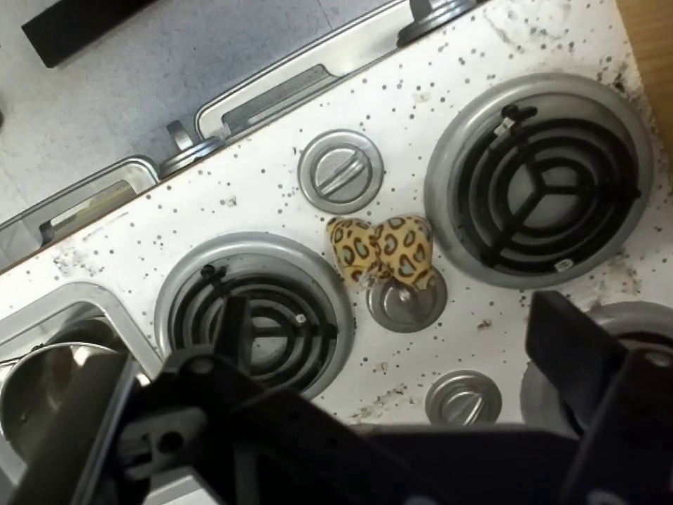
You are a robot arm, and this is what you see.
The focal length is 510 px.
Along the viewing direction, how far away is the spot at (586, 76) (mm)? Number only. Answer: 309
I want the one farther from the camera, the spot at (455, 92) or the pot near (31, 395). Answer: pot near (31, 395)
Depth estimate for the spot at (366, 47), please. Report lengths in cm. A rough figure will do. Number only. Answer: 42
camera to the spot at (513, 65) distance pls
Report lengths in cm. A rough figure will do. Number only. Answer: 31
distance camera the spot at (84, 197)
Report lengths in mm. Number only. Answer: 444
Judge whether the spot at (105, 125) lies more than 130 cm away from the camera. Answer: no
